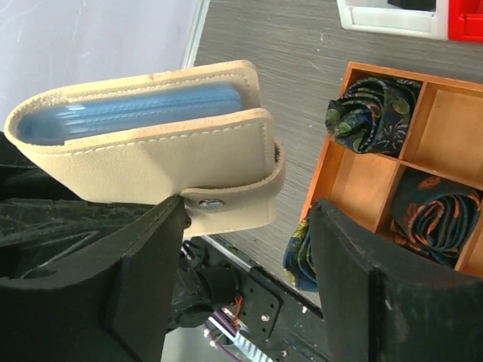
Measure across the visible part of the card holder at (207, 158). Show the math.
Actual size: about 7.1 cm
Edge pixels: (48, 173), (275, 139)
Size in the image = sqrt((275 - 48)^2 + (173 - 139)^2) = 230 px
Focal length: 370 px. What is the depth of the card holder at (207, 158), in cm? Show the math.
Depth = focal length * actual size / size in the image = 370 * 7.1 / 230 = 11.4 cm
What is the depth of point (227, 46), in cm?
60.2
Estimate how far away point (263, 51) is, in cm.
55.4
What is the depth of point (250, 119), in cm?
10.6
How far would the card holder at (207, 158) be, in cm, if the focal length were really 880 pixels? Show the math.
Depth = focal length * actual size / size in the image = 880 * 7.1 / 230 = 27.2 cm
